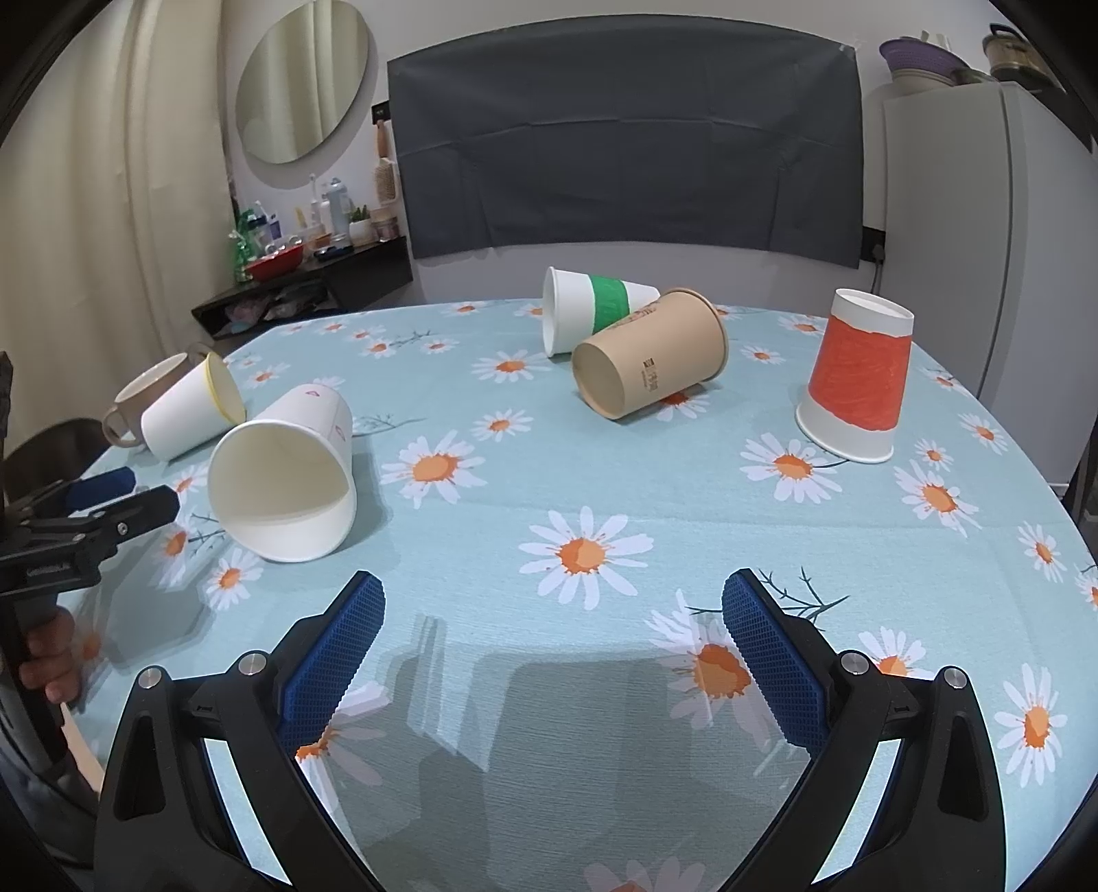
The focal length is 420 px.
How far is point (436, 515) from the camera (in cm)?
20.1
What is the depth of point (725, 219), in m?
0.793
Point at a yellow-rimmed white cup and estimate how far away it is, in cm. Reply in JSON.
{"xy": [200, 407], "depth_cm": 25.7}
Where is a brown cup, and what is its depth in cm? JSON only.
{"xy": [672, 345], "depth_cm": 23.9}
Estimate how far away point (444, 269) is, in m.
1.037
